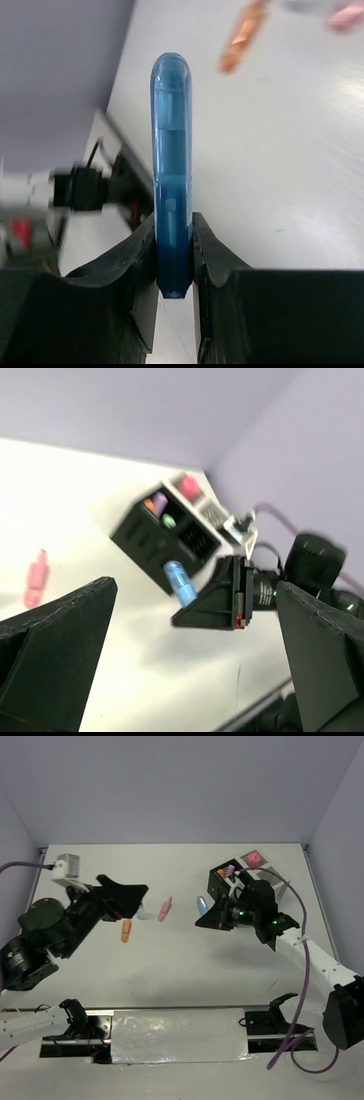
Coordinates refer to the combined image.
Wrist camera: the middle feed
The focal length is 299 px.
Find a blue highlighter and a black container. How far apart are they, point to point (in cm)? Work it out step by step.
Blue highlighter: at (180, 582), depth: about 40.4 cm
Black container: at (153, 535), depth: about 59.1 cm
Difference across the image: about 10.2 cm
Depth difference = 59.1 - 40.4 = 18.7 cm
Straight-line distance = sqrt(difference across the image^2 + depth difference^2) = sqrt(10.2^2 + 18.7^2) = 21.3 cm
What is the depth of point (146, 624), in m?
0.597
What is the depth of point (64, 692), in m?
0.100
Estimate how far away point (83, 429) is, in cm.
69.0
